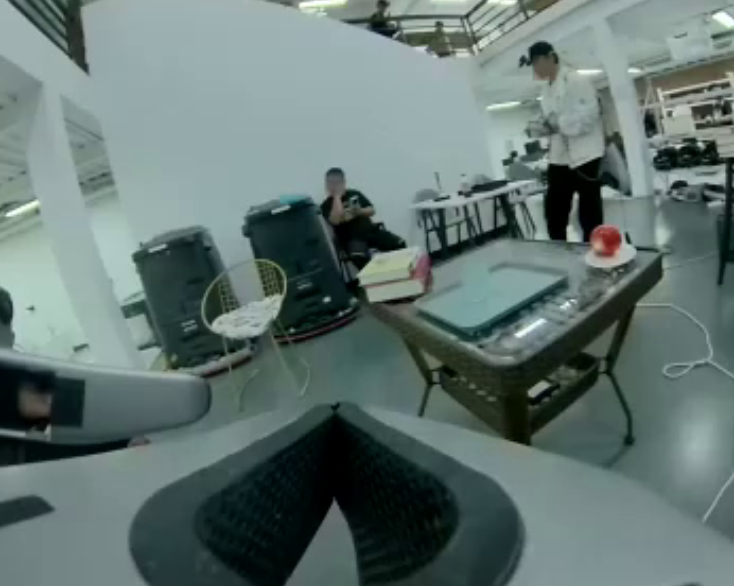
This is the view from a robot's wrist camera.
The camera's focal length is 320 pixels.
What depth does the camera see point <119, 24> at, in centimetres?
189.1 cm.
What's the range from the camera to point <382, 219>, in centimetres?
318.0 cm.
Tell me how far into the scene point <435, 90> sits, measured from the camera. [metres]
3.268 m.
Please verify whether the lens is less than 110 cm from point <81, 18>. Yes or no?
No.
